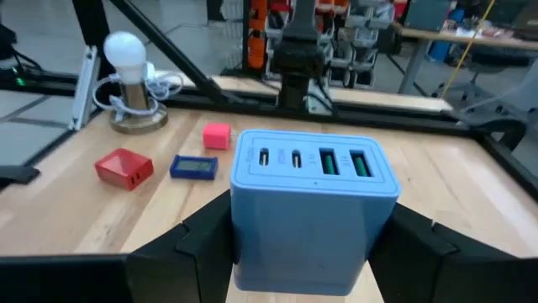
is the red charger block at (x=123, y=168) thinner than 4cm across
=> No
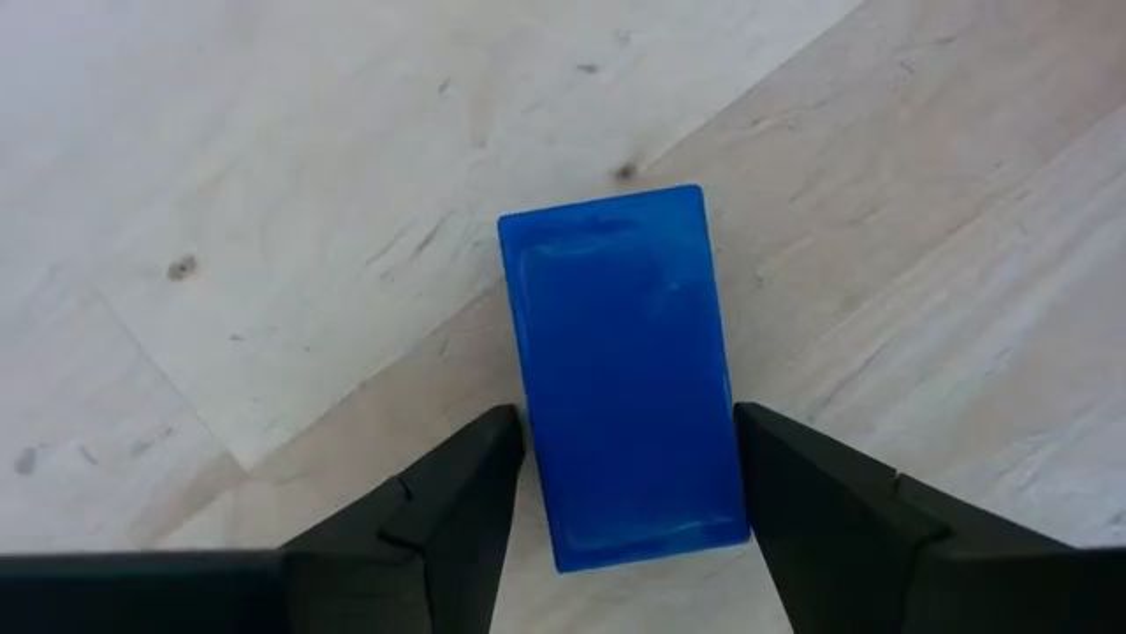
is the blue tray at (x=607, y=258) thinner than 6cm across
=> Yes
